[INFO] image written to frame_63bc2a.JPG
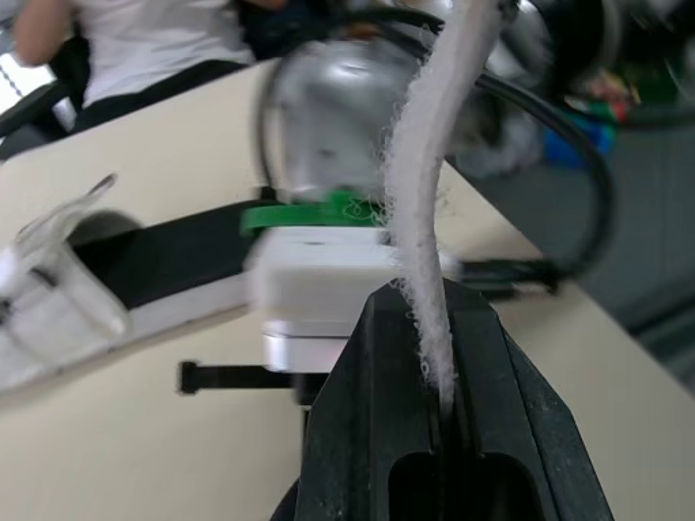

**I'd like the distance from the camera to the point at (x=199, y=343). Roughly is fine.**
32 cm

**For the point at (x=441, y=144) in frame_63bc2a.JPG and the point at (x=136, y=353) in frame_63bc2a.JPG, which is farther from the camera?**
the point at (x=136, y=353) in frame_63bc2a.JPG

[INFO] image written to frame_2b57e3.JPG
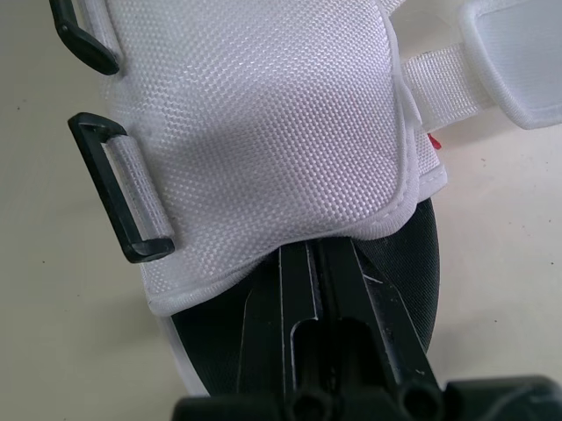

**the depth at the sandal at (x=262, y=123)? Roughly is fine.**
8 cm

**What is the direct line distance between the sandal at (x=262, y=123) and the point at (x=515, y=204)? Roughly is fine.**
14 cm

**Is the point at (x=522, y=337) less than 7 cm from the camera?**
no

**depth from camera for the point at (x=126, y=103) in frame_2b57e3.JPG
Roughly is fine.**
8 cm

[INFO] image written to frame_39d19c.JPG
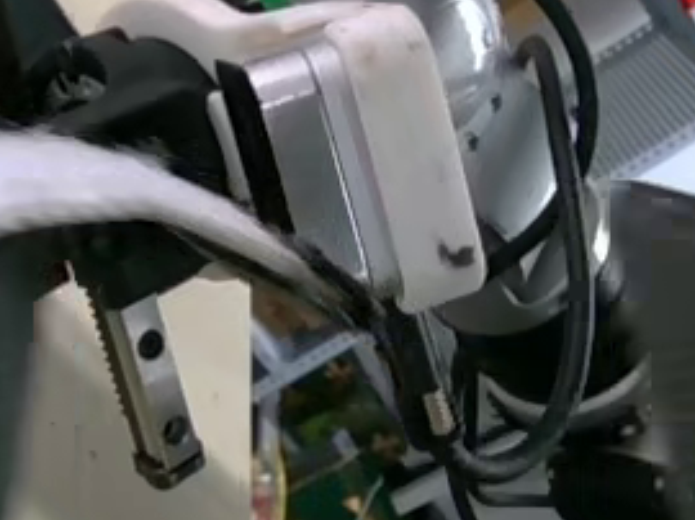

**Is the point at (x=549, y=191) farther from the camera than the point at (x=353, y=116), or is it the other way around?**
the point at (x=549, y=191)

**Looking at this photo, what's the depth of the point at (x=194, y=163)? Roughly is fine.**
18 cm

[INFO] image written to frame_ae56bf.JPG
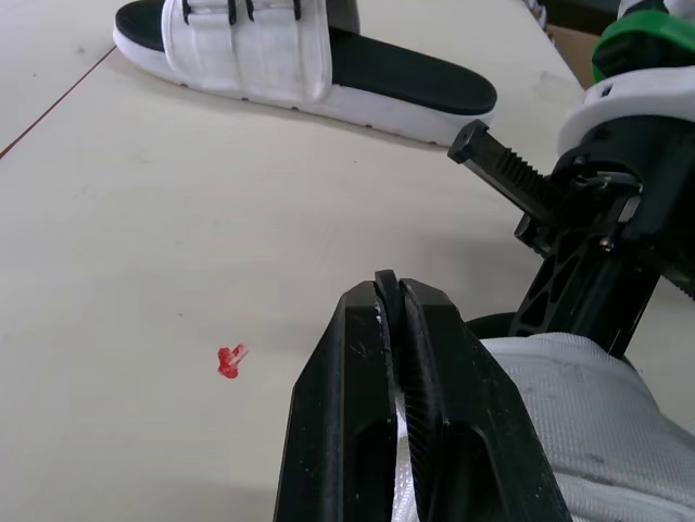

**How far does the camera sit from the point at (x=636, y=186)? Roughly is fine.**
12 cm

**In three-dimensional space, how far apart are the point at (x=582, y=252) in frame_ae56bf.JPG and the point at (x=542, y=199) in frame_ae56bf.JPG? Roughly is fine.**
2 cm

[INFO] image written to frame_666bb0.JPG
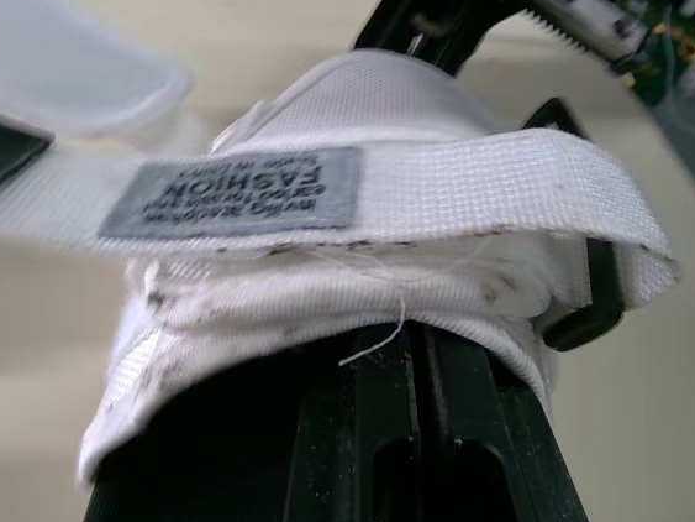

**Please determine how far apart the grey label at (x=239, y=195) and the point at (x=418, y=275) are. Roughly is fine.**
3 cm

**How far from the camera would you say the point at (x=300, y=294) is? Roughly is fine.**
6 cm

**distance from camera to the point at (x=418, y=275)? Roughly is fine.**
6 cm

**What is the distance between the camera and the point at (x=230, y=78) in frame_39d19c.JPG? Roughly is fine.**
17 cm

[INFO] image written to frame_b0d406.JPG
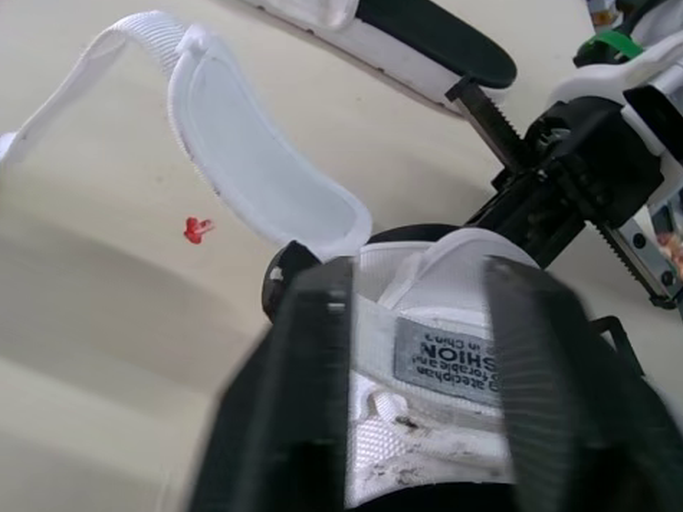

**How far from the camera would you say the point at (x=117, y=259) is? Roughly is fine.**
21 cm

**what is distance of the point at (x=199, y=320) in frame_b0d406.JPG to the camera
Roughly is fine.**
21 cm

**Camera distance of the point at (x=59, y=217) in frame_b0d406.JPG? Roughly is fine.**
21 cm

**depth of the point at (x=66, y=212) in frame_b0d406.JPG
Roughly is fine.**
21 cm

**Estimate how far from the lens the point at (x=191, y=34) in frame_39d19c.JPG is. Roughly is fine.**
18 cm

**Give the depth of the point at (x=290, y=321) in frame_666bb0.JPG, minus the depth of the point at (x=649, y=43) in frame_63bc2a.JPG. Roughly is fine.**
-17 cm

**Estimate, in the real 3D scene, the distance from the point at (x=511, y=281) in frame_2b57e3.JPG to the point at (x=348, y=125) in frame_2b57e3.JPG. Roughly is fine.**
11 cm

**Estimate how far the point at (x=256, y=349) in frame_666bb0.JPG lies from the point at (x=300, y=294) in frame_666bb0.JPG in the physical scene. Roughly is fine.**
1 cm

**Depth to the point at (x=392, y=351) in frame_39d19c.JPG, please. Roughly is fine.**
18 cm

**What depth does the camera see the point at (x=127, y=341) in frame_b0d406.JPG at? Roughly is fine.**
19 cm

